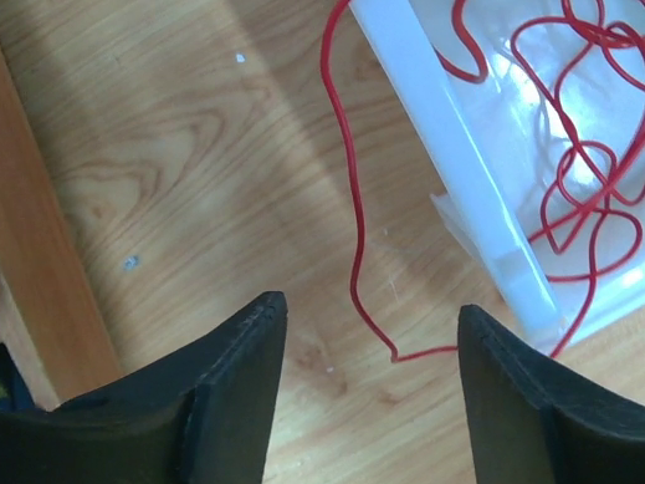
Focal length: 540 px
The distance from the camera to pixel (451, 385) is 8.4in.
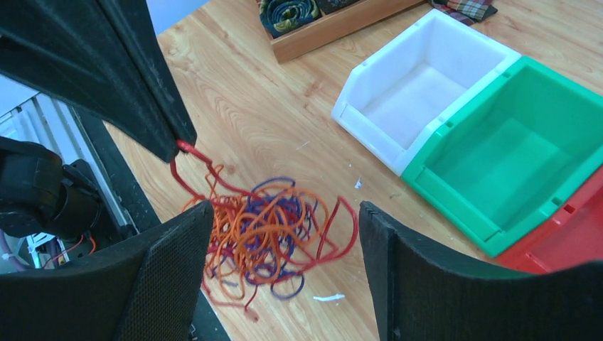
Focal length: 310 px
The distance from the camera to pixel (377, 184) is 14.9in.
